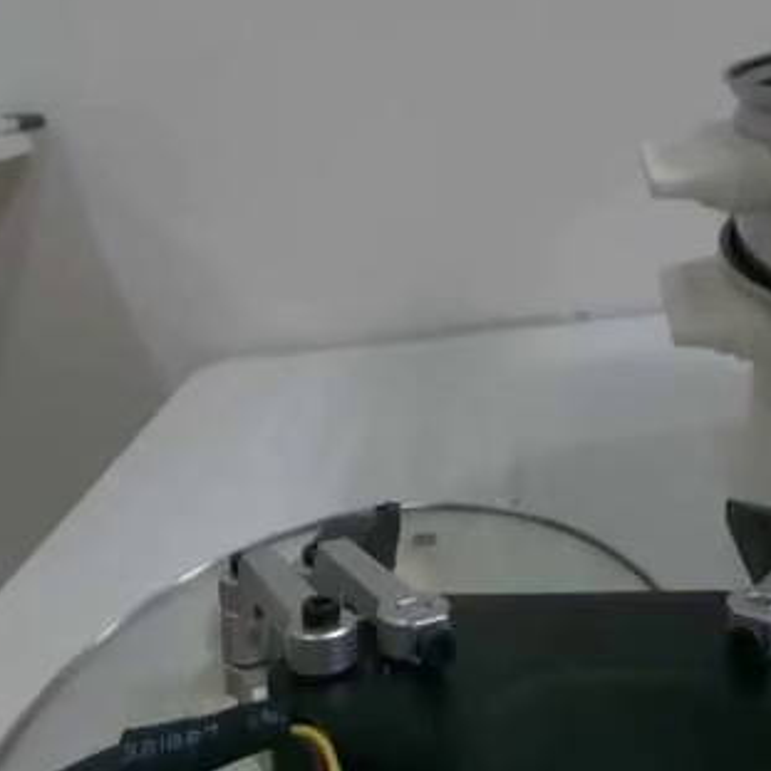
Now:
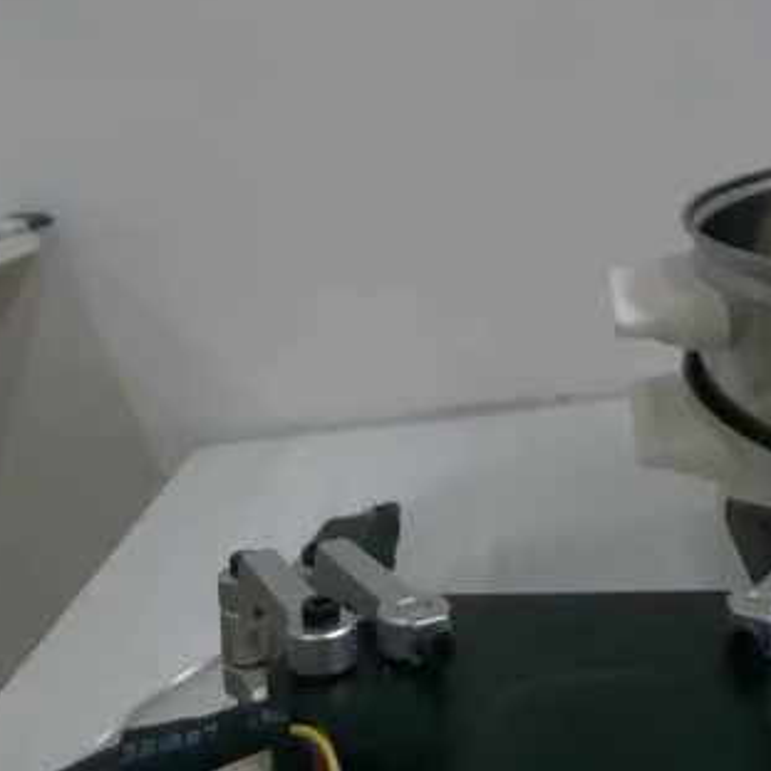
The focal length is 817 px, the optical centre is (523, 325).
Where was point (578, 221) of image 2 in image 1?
[596, 127]
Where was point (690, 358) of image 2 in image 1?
[728, 234]
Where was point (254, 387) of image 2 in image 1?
[257, 301]
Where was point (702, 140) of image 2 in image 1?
[729, 39]
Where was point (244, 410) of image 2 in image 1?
[247, 325]
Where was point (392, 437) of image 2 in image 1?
[401, 352]
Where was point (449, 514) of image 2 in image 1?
[460, 424]
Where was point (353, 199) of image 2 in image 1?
[360, 101]
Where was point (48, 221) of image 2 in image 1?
[41, 123]
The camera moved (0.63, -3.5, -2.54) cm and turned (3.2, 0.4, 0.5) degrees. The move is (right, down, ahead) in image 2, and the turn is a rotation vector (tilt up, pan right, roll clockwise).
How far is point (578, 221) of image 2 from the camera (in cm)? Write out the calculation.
Same point in image 1: (596, 127)
Lens distortion: small
With the camera's turn undone = (596, 127) rotated by (-3.2, -0.4, -0.5) degrees = (588, 174)
Disparity in y = 174 - 221 = -47 px
Pixels from centre = 174 - 325 = -151 px
Depth = (focal length * move down - pixels from centre * move ahead) / disparity = (817 * (-3.5) - (-151) * (-2.54)) / (-47) = (-2859.5 - 383.54) / (-47) = -3243.04 / (-47) = 69.0 cm
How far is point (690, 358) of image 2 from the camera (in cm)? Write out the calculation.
Same point in image 1: (728, 234)
Lens distortion: small
With the camera's turn undone = (728, 234) rotated by (-3.2, -0.4, -0.5) degrees = (720, 278)
Disparity in y = 278 - 358 = -80 px
Pixels from centre = 278 - 325 = -47 px
Depth = (focal length * move down - pixels from centre * move ahead) / disparity = (817 * (-3.5) - (-47) * (-2.54)) / (-80) = (-2859.5 - 119.38) / (-80) = -2978.88 / (-80) = 37.2 cm
